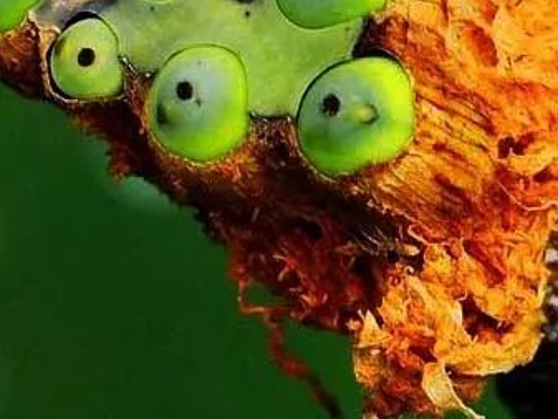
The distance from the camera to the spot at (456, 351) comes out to 33.0 centimetres.
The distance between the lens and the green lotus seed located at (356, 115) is 31.2 centimetres.
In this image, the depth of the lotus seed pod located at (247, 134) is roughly 31.7 centimetres.
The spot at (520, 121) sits 32.2 centimetres from the camera.
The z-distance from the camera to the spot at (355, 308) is 33.6 centimetres.
